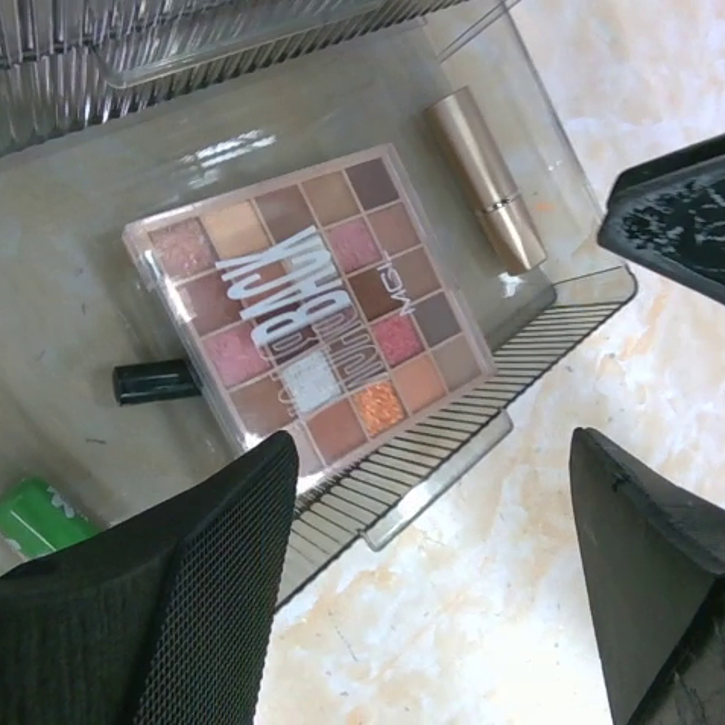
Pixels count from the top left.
<question>What's the horizontal offset of the tan tube at (x=456, y=117) from the tool tip in this view? I need it in cm.</question>
<answer>right by 0.9</answer>
<question>What's the approach distance from the fingertips to the tan tube at (x=456, y=117)? I need it in cm.</question>
<answer>16.5</answer>
